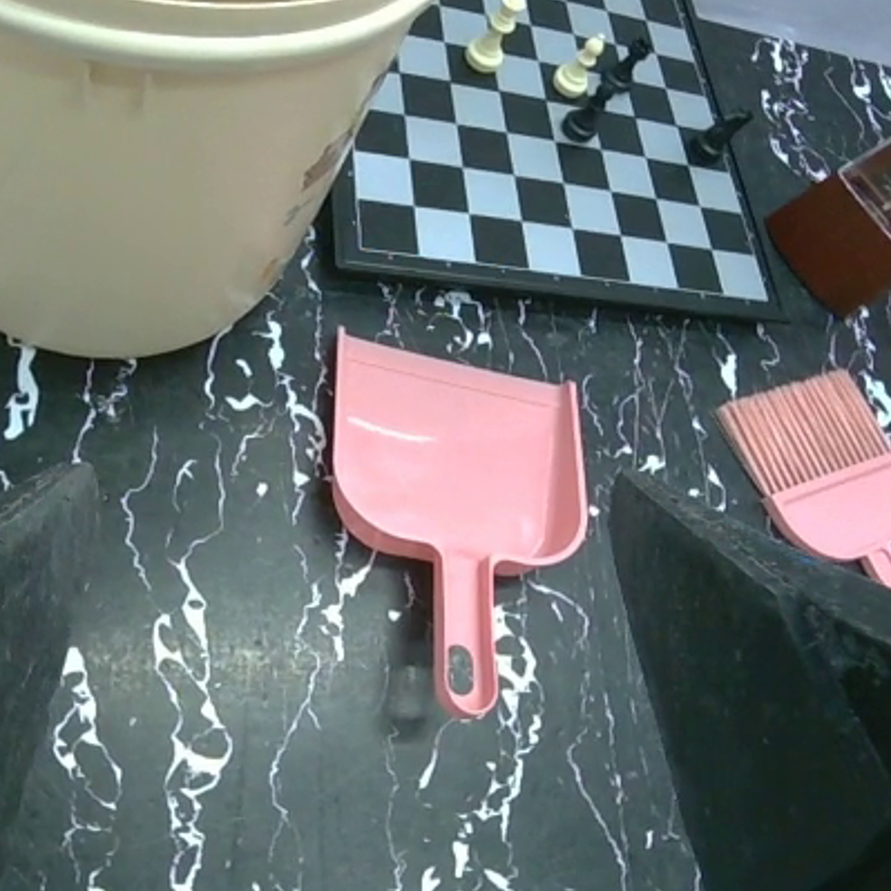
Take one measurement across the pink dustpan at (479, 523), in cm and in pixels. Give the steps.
Real size ~ 13.0 cm
Edges: (345, 523), (586, 523)
Size in pixels = 586 - 345 = 241 px
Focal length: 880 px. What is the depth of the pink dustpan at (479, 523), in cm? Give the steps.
Distance = focal length * real size / size in pixels = 880 * 13.0 / 241 = 47.5 cm
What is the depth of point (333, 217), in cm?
50.4
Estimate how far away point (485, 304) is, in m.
0.53
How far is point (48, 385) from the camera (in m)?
0.43
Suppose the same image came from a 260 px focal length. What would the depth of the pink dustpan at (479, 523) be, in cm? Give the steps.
Distance = focal length * real size / size in pixels = 260 * 13.0 / 241 = 14.0 cm
